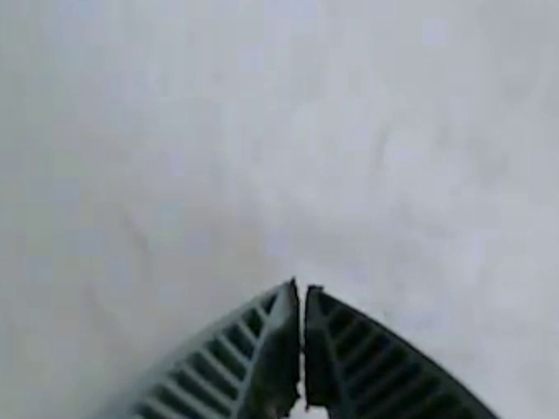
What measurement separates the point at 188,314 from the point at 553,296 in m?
0.068

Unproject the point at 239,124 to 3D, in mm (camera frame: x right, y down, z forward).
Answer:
(-8, -17, 146)

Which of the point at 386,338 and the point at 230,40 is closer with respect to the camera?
the point at 386,338

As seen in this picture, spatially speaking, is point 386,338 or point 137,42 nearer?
point 386,338

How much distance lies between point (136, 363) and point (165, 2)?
71 millimetres

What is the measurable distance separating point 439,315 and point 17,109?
0.093m

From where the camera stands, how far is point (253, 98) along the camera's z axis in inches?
5.75

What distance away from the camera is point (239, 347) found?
112mm

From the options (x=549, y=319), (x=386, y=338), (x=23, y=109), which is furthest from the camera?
(x=23, y=109)

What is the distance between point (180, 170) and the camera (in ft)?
0.483

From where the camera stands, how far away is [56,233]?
0.150 meters

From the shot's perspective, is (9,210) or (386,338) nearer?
(386,338)

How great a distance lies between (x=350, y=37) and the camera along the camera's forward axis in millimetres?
144

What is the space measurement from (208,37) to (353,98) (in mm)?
32

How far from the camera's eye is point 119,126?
15.0 cm

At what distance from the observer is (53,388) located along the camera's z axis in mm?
147

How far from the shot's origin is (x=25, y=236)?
15.1cm

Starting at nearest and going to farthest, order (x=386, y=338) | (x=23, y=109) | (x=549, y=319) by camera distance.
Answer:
(x=386, y=338)
(x=549, y=319)
(x=23, y=109)

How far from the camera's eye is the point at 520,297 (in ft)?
0.442

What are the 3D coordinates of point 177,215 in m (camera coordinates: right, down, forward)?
(-0.020, 0.001, 0.146)

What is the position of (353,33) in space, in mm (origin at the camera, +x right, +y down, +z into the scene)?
(14, -34, 144)

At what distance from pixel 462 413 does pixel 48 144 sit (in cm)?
9.7

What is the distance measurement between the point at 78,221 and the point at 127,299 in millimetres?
18
